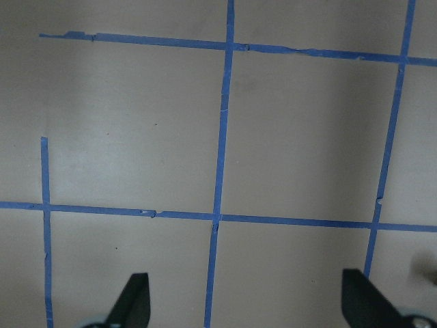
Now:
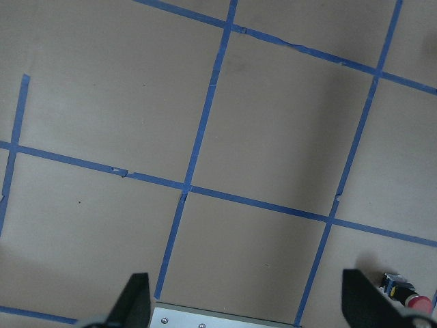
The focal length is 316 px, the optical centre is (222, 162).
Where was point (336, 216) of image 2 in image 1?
[380, 221]
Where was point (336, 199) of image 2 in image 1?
[378, 202]
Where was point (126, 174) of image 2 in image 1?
[155, 214]
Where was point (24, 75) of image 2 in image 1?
[41, 138]
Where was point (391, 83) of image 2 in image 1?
[420, 67]
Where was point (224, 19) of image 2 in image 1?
[224, 40]
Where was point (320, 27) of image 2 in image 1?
[329, 25]
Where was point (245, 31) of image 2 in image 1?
[248, 48]
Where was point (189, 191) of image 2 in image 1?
[220, 220]
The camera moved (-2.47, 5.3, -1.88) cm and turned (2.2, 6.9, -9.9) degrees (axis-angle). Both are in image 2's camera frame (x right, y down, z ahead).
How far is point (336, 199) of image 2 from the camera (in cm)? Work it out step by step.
In image 1: (378, 202)
Lens distortion: small
Without the rotation = (378, 202) rotated by (-2.2, -6.9, 9.9) degrees = (325, 234)
Disparity in y = 234 - 199 = 35 px
Pixels from centre = 234 - 162 = 72 px
Depth = (focal length × move down - pixels from centre × move ahead) / disparity = (316 × 5.3 - 72 × (-1.88)) / 35 = (1674.8 - (-135.36)) / 35 = 1810.16 / 35 = 51.7 cm
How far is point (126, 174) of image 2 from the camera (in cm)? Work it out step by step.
In image 1: (155, 214)
Lens distortion: small
Without the rotation = (155, 214) rotated by (-2.2, -6.9, 9.9) degrees = (104, 212)
Disparity in y = 212 - 174 = 38 px
Pixels from centre = 212 - 162 = 50 px
Depth = (focal length × move down - pixels from centre × move ahead) / disparity = (316 × 5.3 - 50 × (-1.88)) / 38 = (1674.8 - (-94)) / 38 = 1768.8 / 38 = 46.5 cm
